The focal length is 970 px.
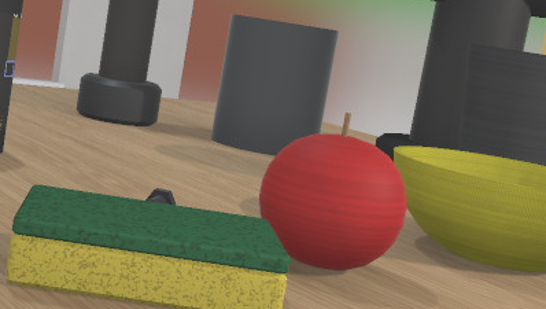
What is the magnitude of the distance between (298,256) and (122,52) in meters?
0.425

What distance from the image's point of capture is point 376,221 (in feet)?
1.350

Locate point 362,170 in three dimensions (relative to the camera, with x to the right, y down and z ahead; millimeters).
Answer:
(37, 7, 411)

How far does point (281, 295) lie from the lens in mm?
341

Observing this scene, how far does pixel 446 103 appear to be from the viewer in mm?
693

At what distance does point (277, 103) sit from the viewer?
2.526 ft

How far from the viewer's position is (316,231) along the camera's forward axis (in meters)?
0.409

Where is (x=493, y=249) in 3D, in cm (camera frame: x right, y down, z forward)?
(10.6, 4.6, 48.9)

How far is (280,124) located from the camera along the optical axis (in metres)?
0.773

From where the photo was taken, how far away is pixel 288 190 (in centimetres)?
41.3

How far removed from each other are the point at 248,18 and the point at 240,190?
21.8 cm

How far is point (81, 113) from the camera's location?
0.811m

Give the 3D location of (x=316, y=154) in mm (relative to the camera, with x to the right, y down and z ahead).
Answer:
(18, 0, 415)

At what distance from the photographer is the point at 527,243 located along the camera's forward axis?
48.1 cm
